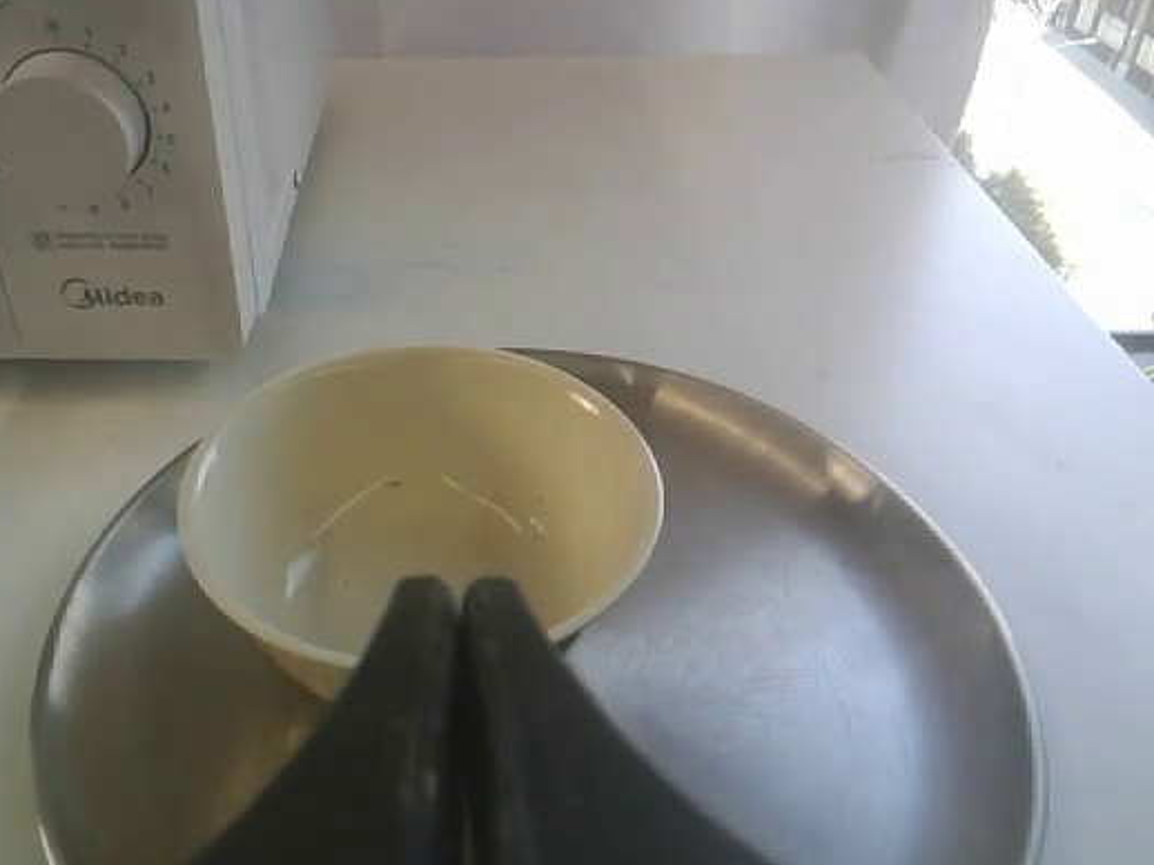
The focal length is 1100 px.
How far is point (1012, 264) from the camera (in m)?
0.51
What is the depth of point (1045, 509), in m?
0.37
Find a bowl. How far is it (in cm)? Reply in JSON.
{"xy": [417, 498], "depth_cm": 34.7}
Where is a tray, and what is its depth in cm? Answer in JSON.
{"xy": [798, 685], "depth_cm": 29.8}
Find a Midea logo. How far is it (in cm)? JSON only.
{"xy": [110, 295], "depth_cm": 39.4}
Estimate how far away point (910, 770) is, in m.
0.28
